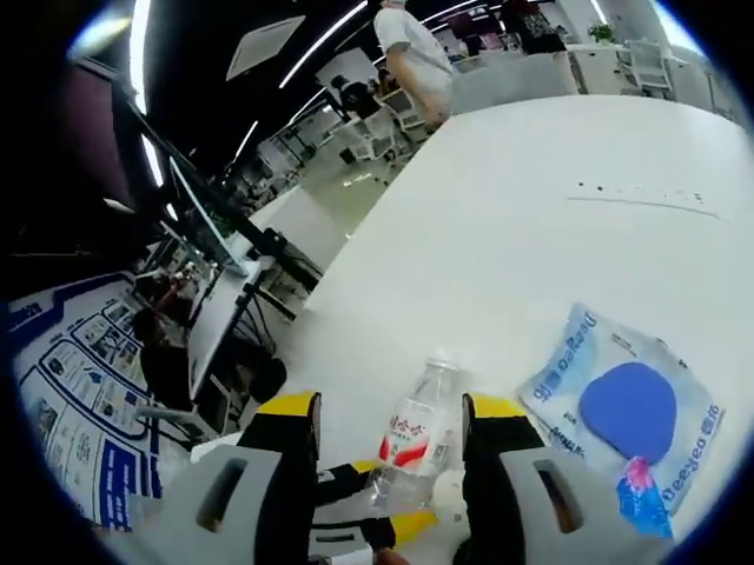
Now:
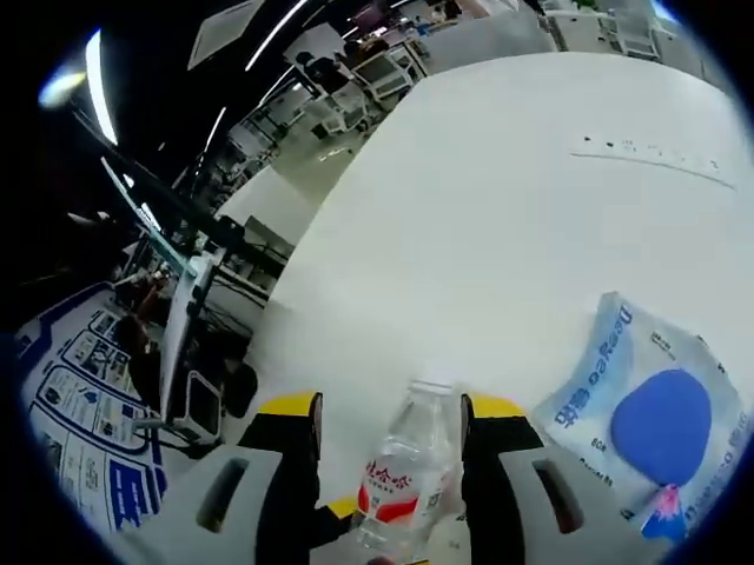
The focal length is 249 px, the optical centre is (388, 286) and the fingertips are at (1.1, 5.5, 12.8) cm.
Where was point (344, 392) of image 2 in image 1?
[361, 382]
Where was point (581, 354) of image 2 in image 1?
[553, 349]
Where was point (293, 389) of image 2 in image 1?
[320, 379]
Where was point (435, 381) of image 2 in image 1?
[446, 359]
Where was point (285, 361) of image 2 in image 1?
[313, 357]
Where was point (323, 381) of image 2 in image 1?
[344, 374]
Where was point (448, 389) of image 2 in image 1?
[456, 366]
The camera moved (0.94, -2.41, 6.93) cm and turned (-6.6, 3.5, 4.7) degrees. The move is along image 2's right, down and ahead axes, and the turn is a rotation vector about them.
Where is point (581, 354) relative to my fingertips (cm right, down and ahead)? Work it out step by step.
Match in image 1: (553, 349)
Lens distortion: too large to triangulate
Depth ≈ 13.4 cm
Right of the camera ≈ 13.8 cm
Down from the camera ≈ 4.9 cm
Offset = (right, down, depth) - fingertips = (13.8, 4.9, 13.4) - (1.1, 5.5, 12.8) = (12.7, -0.6, 0.6) cm
Would the fingertips close on that exact spot? no
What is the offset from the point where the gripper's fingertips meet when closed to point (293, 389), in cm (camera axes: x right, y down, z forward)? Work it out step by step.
Match in image 1: (320, 379)
Lens distortion: too large to triangulate
Depth ≈ 28.0 cm
Right of the camera ≈ -12.1 cm
Down from the camera ≈ 13.1 cm
Offset = (right, down, depth) - fingertips = (-12.1, 13.1, 28.0) - (1.1, 5.5, 12.8) = (-13.2, 7.6, 15.2) cm
Would the fingertips close on that exact spot? no
